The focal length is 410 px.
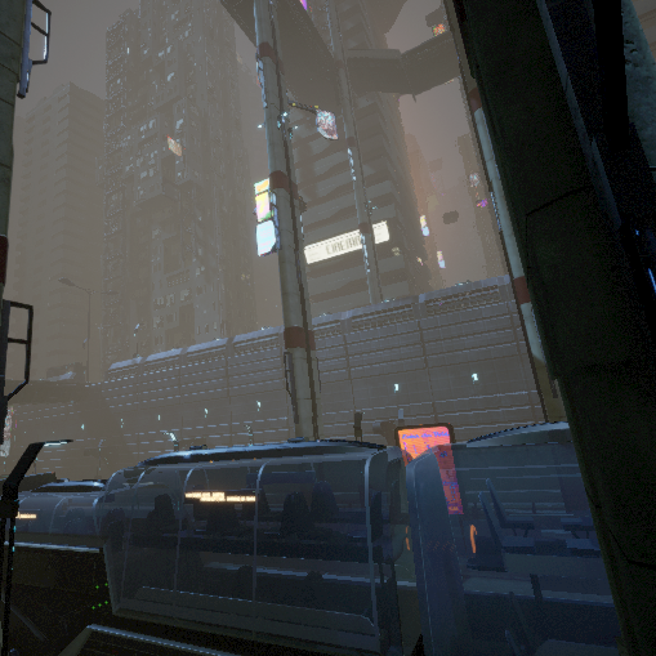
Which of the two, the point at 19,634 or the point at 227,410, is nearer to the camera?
the point at 19,634

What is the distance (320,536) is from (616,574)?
5259 mm

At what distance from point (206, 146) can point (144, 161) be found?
11165 mm

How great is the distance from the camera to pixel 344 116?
130 feet

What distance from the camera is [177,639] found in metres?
7.69

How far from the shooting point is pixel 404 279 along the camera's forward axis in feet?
150

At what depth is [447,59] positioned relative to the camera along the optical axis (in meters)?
40.7

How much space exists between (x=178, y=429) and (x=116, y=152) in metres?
56.4

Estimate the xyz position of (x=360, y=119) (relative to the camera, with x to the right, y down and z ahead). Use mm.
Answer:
(3836, -26002, 50889)

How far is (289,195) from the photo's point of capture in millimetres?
23210

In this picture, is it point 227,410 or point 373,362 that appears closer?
point 373,362

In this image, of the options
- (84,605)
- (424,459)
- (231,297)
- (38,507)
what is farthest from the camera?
(231,297)

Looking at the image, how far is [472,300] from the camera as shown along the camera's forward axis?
99.5 ft

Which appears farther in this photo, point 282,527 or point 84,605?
point 84,605

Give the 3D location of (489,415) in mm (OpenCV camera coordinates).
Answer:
(10521, 5732, 28462)

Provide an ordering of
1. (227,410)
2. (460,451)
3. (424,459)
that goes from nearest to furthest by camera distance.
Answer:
(424,459), (460,451), (227,410)

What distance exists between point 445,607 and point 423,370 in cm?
2445

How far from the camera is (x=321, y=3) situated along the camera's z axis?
5441 cm

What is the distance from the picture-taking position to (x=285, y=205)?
2247cm

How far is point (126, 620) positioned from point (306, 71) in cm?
4799

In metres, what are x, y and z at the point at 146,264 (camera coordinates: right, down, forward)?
(-30.12, -10.51, 65.49)

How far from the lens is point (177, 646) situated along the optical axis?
7.53 meters

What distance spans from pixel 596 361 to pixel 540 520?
22.6 ft
